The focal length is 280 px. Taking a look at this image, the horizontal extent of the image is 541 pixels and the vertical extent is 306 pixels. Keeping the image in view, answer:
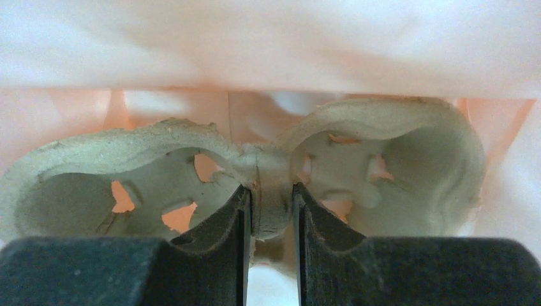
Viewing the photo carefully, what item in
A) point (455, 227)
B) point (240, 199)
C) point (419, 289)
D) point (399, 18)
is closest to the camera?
point (419, 289)

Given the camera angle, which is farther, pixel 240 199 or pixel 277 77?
pixel 277 77

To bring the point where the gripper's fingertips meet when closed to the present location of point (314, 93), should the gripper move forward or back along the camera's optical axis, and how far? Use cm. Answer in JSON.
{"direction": "forward", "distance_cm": 2.2}

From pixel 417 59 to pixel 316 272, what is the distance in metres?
0.142

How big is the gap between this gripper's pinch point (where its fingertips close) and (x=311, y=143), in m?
0.033

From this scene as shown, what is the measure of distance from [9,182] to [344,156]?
0.169m

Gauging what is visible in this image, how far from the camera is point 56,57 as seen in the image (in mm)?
159

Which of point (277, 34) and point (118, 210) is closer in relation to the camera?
point (277, 34)

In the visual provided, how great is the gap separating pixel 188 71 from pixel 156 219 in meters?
0.096

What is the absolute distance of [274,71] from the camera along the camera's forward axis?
6.50 inches

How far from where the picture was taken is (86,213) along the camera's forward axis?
15.3 centimetres

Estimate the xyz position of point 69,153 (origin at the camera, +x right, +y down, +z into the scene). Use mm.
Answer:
(-94, -2, 124)

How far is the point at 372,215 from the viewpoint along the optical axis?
0.602ft

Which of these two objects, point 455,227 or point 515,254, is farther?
point 455,227

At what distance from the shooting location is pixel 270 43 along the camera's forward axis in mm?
155

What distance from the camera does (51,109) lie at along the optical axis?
0.172 meters

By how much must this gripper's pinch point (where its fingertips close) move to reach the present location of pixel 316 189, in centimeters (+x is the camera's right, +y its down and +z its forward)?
(2.8, 0.6, 3.0)

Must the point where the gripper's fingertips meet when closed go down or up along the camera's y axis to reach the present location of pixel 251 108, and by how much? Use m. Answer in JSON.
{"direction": "up", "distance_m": 0.047}

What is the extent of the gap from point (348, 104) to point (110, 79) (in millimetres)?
143

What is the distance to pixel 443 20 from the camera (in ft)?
0.466

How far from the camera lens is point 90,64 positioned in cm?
16.3

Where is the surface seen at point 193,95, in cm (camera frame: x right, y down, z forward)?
(-5.3, -4.0, 17.9)

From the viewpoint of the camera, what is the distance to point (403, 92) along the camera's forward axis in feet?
0.535

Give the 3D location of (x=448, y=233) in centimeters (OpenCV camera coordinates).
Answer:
(9.9, 4.4, 15.7)

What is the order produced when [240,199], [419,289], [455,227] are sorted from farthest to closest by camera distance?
[455,227], [240,199], [419,289]

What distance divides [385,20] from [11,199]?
200mm

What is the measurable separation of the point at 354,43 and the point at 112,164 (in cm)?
13.9
